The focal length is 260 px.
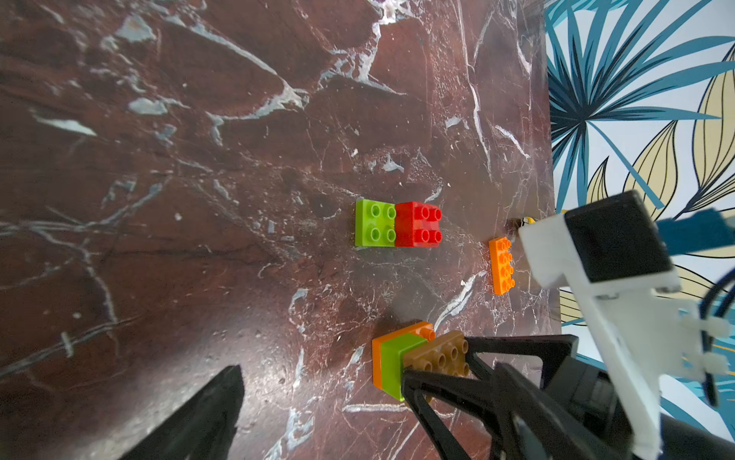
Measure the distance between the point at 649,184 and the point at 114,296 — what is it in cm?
70.5

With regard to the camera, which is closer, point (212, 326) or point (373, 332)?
point (212, 326)

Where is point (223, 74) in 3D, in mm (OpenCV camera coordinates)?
(-77, -78, 138)

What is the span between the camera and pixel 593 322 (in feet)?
0.35

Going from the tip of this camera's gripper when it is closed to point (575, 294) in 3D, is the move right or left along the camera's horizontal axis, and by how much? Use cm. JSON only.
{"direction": "right", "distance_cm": 9.2}

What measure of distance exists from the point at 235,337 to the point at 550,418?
5.36 inches

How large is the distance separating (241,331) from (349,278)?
0.07 meters

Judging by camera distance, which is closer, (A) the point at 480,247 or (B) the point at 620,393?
(B) the point at 620,393

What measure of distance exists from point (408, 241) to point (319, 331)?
8.5 centimetres

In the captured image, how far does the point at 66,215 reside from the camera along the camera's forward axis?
100mm

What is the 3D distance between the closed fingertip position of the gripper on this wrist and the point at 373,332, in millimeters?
105

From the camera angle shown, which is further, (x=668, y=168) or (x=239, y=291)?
(x=668, y=168)

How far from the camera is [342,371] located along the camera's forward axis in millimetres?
178

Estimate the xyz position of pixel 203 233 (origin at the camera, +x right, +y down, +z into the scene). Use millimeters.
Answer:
(-82, 2, 129)

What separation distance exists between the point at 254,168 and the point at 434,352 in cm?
16.0

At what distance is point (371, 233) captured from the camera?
0.18m

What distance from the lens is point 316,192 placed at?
6.73 inches

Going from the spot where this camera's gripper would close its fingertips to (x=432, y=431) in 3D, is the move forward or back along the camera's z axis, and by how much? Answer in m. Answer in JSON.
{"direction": "forward", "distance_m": 0.050}

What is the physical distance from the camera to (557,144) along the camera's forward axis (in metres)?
0.56

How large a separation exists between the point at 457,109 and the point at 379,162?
14.3 cm

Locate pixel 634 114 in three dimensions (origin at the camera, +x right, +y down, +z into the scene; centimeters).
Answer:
(48.6, -19.5, 46.5)

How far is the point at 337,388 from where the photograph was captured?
6.91 inches

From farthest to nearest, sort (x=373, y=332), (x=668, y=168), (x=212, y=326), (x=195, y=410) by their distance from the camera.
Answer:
(x=668, y=168) → (x=373, y=332) → (x=212, y=326) → (x=195, y=410)

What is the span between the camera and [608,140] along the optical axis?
494 mm

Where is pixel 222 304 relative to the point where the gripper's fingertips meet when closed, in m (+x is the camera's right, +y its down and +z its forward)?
(-0.074, -0.014, 0.038)

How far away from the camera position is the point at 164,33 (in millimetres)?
122

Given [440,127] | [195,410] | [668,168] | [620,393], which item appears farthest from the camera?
[668,168]
